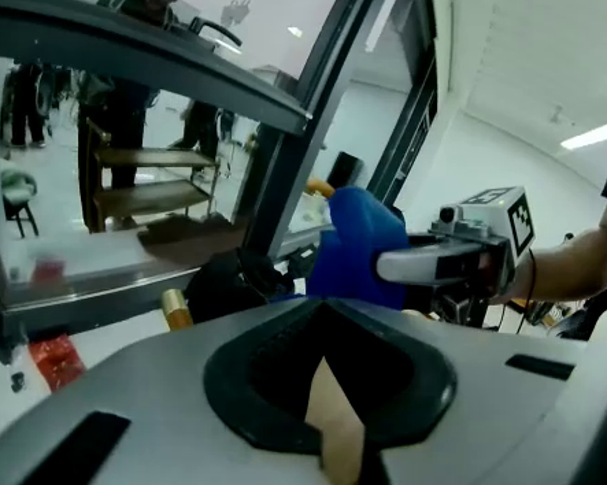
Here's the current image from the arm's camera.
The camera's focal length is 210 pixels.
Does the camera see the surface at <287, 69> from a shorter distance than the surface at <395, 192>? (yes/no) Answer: yes
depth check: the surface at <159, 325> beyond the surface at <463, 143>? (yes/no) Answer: no
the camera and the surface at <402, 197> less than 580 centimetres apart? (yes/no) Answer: yes
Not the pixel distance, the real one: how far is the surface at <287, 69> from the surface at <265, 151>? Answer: 31.7 centimetres
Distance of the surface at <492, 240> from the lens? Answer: 14.7 centimetres
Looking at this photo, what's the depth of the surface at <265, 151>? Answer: 73.6 centimetres
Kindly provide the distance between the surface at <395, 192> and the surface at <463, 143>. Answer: 157.2 centimetres
